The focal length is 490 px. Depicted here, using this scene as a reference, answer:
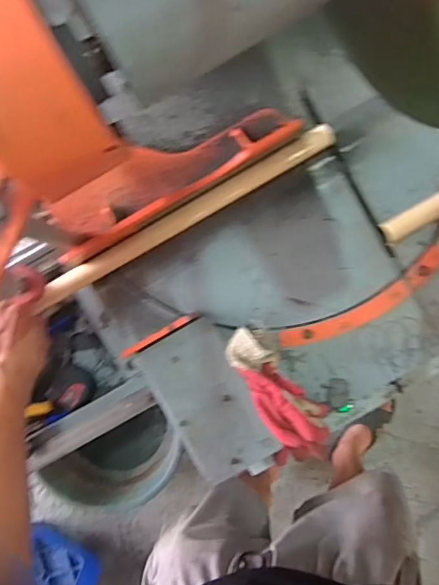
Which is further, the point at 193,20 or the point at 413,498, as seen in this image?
the point at 413,498

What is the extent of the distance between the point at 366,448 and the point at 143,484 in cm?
61.7

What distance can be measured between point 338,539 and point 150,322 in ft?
1.38

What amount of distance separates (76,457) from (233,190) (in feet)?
3.44

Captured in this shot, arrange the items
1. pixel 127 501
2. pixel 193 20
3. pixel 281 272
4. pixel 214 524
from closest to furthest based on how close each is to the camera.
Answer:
pixel 193 20 < pixel 281 272 < pixel 214 524 < pixel 127 501

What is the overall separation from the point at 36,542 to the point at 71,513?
0.11 meters

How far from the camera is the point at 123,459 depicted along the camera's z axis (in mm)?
1421

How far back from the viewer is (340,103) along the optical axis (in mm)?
668

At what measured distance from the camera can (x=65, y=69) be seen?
273 mm

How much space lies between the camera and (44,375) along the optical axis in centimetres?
77.6

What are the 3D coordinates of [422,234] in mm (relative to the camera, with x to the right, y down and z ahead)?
(274, -77, 661)

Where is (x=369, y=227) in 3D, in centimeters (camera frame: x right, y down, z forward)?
(20.2, -8.7, 66.4)

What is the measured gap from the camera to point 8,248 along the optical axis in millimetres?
451

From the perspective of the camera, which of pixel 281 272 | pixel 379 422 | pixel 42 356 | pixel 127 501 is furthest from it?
pixel 379 422

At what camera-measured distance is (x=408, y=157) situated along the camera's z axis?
0.69 meters

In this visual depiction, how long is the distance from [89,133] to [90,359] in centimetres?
54.7

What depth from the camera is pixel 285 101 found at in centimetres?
66.9

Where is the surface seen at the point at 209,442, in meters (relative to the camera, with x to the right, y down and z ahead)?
(-0.012, 0.200, 0.647)

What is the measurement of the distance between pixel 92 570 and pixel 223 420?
0.93 metres

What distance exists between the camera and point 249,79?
2.188ft

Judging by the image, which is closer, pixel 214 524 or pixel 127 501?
pixel 214 524

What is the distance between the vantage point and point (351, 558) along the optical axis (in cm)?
64.0

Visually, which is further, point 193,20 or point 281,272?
point 281,272
